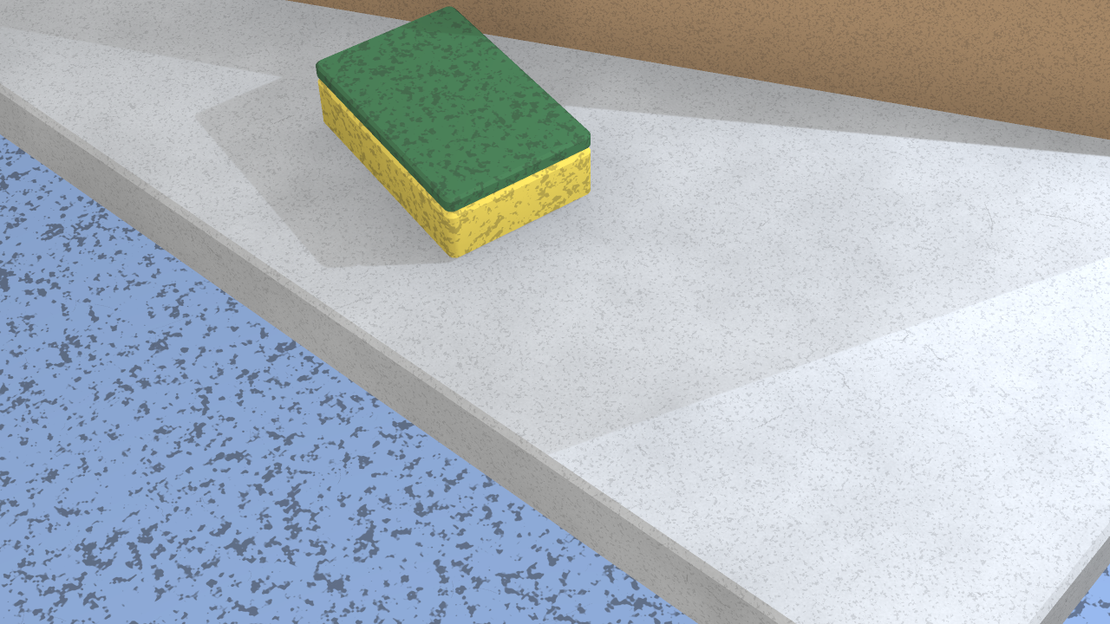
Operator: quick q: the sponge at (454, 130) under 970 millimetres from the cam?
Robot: Yes.
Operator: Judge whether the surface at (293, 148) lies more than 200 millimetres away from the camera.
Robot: Yes.
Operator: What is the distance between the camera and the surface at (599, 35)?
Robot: Approximately 626 millimetres.
